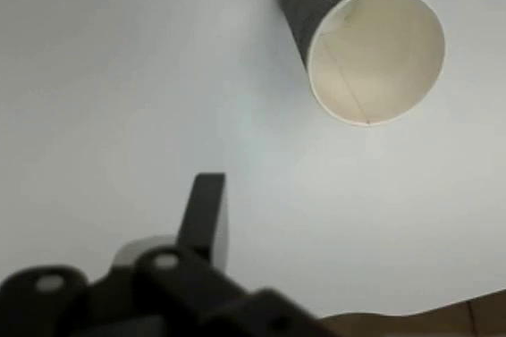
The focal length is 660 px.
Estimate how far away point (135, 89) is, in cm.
50.8
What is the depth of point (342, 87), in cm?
44.2
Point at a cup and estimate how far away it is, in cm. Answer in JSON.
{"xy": [365, 25], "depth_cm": 48.4}
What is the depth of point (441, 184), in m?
0.62
